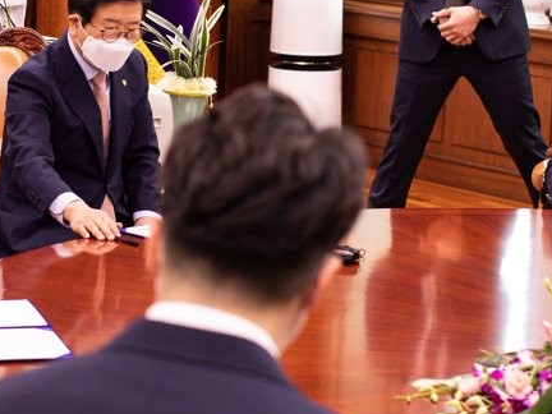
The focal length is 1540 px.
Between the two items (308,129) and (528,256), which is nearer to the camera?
(308,129)

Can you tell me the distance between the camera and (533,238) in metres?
3.30

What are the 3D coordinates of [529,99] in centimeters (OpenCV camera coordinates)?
(86, -37, 527)

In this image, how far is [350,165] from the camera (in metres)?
1.24

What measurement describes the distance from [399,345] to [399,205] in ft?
9.56

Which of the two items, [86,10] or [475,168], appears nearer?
[86,10]

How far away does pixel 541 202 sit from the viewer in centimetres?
431

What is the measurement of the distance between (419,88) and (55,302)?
9.60 feet

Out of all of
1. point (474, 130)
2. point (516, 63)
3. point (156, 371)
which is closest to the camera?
point (156, 371)

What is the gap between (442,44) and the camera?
5.32m

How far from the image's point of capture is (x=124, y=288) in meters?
2.74

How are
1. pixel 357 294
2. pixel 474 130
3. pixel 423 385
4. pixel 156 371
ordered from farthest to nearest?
1. pixel 474 130
2. pixel 357 294
3. pixel 423 385
4. pixel 156 371

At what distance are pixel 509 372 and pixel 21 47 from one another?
2762 millimetres

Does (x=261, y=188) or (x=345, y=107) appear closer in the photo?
(x=261, y=188)

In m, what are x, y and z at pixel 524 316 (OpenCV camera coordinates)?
(0.43, 0.19, 2.68)

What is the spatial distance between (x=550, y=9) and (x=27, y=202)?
4213mm

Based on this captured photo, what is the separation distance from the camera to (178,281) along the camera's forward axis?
1235mm

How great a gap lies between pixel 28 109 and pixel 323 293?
109cm

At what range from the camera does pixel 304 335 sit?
8.27 feet

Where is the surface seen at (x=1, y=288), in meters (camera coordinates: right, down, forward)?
(-0.48, 0.14, 2.69)

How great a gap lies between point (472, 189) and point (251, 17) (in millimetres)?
1584

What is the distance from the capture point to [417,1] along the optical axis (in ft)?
17.7

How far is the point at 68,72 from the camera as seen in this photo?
11.7 ft
